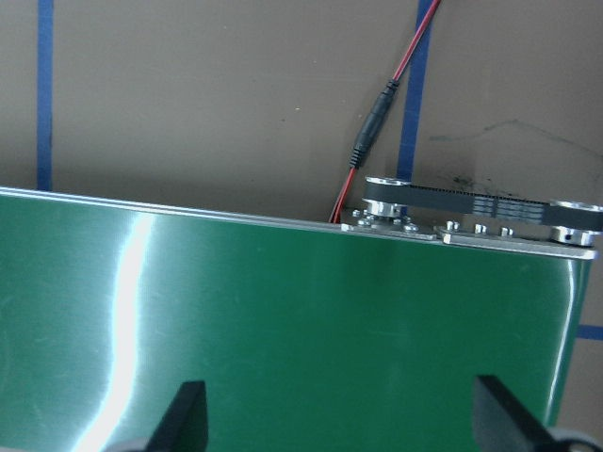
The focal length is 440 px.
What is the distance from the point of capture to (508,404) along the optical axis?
0.405 ft

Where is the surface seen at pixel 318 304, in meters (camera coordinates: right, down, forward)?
(0.007, 0.043, 0.234)

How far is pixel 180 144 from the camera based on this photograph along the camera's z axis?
0.948 feet

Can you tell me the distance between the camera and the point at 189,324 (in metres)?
0.240

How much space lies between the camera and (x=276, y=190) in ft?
0.955

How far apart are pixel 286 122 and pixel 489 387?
0.663ft

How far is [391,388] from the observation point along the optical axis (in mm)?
240

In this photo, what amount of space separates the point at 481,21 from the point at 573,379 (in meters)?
0.251

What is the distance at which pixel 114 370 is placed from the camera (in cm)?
24.7

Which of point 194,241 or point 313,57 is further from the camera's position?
point 313,57

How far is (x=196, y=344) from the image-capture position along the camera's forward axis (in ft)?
0.794

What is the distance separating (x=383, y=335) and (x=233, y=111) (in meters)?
0.168

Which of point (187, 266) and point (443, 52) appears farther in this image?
point (443, 52)

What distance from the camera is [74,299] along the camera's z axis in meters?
0.241

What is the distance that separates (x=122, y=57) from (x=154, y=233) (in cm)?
13.0

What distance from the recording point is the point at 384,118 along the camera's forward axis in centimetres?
28.0

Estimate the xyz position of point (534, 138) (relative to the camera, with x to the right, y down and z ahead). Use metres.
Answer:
(0.147, -0.056, 0.279)

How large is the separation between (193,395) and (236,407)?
12.6 cm

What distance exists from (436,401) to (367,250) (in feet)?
0.309

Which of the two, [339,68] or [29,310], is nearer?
[29,310]

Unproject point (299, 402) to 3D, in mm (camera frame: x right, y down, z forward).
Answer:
(-4, 100, 245)
